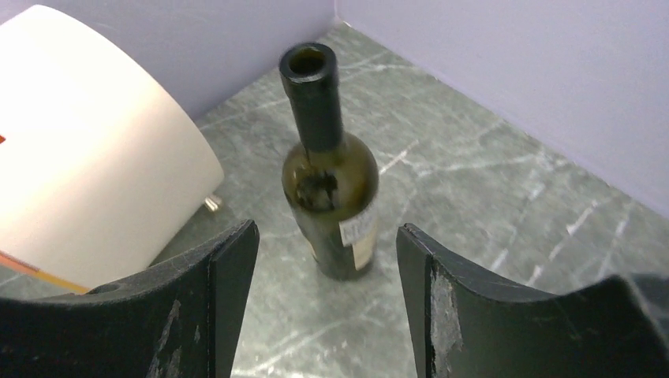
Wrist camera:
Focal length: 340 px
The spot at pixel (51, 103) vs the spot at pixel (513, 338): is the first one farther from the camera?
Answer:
yes
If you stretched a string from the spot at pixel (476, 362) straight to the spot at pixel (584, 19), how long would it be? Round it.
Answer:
~43 centimeters
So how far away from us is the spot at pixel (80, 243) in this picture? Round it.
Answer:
~27 centimeters
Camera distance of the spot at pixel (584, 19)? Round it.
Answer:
~36 centimeters
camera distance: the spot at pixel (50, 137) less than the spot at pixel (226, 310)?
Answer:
no
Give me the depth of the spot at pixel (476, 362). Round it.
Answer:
~7 centimeters
